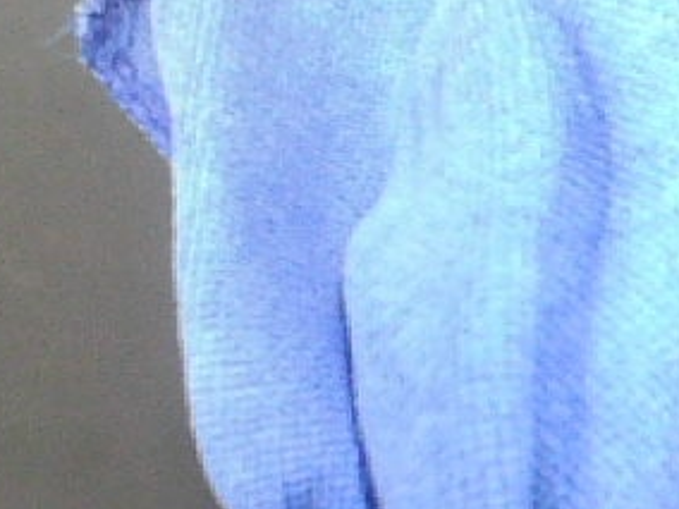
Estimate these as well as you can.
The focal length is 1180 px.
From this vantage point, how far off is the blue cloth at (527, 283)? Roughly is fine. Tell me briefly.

Approximately 100 mm.

